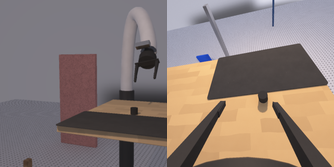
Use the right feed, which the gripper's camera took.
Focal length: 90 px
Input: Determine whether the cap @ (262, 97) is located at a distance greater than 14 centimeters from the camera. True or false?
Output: true
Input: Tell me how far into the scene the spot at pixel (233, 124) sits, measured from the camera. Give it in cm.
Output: It's 26.0 centimeters away.
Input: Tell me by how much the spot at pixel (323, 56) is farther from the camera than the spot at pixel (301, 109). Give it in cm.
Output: 134.3 centimeters more distance.
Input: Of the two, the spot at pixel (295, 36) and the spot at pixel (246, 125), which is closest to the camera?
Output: The spot at pixel (246, 125).
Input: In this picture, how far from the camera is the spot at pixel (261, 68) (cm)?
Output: Close to 37.2 centimeters.
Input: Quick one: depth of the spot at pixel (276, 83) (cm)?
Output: Maybe 31.7 centimeters.
